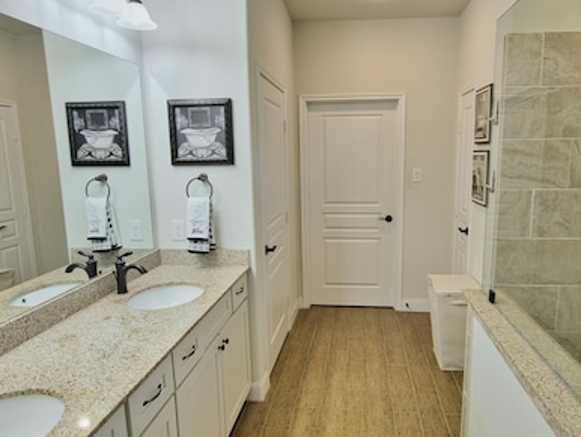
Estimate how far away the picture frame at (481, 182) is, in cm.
284.2
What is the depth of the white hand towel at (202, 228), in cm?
227.5
